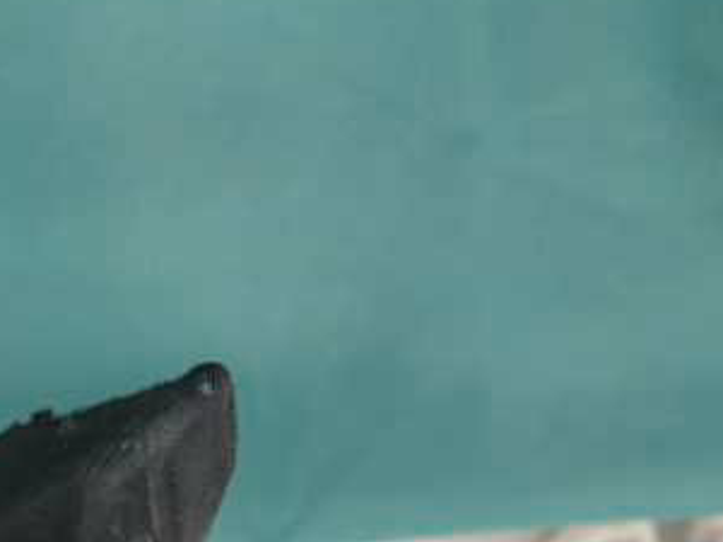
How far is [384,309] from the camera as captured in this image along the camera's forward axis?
0.463m

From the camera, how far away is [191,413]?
153 mm

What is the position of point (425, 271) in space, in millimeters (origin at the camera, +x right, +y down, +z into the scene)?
(19, 0, 457)

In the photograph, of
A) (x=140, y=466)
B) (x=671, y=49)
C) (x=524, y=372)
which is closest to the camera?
(x=140, y=466)

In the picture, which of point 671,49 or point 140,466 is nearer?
point 140,466

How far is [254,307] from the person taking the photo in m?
0.462

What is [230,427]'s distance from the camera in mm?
170

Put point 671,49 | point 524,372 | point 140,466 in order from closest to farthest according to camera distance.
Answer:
point 140,466 < point 671,49 < point 524,372

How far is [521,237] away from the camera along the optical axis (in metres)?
0.452

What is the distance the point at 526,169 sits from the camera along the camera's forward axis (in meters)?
0.441

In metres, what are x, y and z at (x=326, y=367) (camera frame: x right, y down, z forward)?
(-0.011, 0.030, 0.475)

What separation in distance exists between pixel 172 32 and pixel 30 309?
0.099 metres

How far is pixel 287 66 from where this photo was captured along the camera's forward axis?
1.384 feet

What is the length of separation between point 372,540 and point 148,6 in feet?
0.649

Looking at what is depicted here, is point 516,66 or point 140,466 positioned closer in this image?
point 140,466

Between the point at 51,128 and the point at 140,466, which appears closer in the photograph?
the point at 140,466

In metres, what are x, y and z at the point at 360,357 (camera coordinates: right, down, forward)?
(0.000, 0.027, 0.473)

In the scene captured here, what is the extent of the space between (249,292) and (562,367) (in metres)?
0.100

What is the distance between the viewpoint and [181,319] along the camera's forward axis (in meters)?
0.464

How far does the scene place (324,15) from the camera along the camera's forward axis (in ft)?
1.360

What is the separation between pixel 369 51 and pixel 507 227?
69 millimetres

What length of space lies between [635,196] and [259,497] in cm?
15.8

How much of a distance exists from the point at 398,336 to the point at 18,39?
0.462 ft
